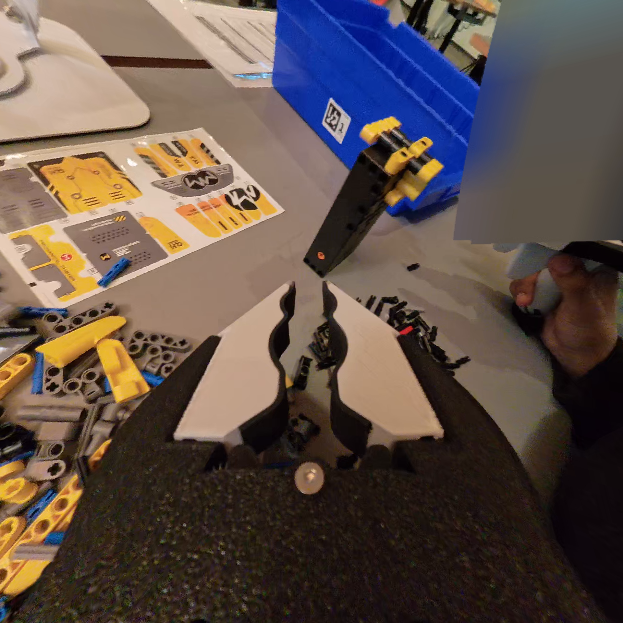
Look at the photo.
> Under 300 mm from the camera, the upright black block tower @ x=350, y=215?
yep
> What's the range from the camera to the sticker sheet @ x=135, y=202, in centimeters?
about 20.3 cm
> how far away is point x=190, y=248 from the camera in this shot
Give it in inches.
about 7.9 in
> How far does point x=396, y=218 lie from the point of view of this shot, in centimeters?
about 32.2 cm
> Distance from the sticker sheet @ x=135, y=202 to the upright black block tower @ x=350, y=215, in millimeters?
about 167 mm
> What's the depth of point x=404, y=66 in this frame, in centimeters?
about 40.4 cm
